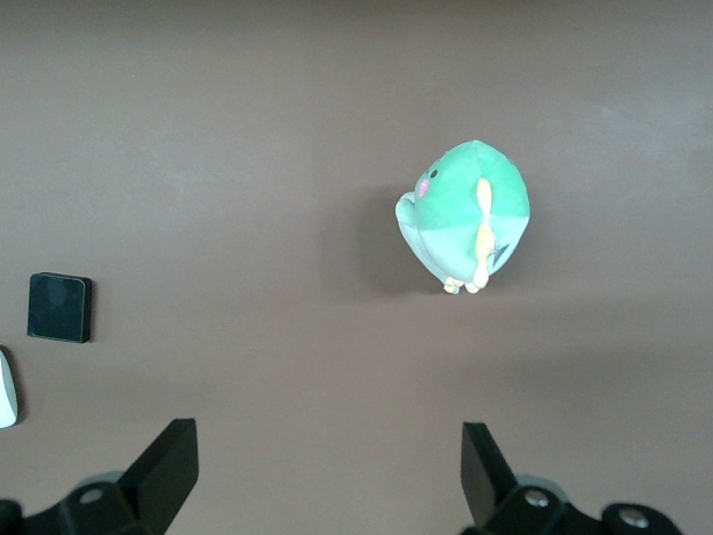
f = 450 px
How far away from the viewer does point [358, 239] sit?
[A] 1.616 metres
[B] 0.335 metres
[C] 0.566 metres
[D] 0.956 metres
C
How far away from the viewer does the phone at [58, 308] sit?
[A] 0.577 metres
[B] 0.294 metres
A
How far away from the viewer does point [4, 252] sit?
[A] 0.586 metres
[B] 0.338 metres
A
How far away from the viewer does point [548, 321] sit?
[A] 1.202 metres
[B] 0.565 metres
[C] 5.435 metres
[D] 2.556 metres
B
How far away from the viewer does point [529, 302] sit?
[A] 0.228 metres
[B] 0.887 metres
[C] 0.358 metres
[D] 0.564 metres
D
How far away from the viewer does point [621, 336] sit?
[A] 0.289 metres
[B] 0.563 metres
B
